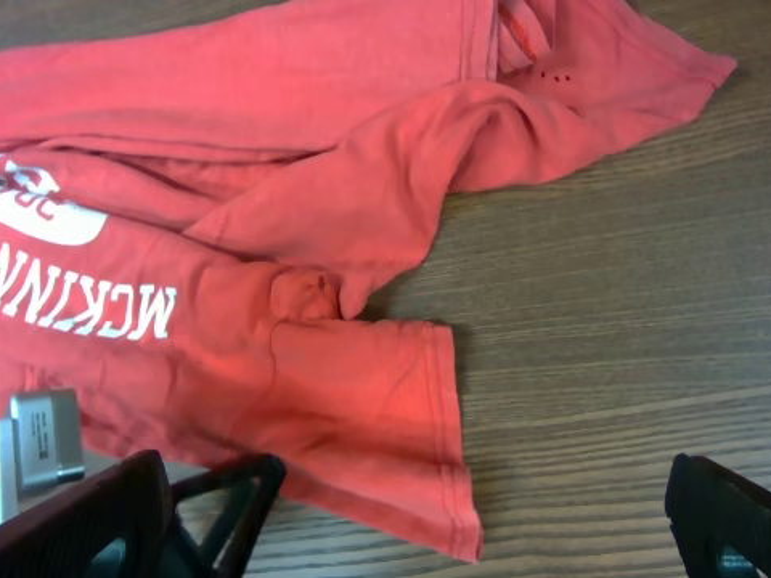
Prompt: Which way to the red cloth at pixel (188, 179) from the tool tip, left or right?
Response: Left.

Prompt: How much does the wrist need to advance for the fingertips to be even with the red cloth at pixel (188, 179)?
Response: 25.6 cm.

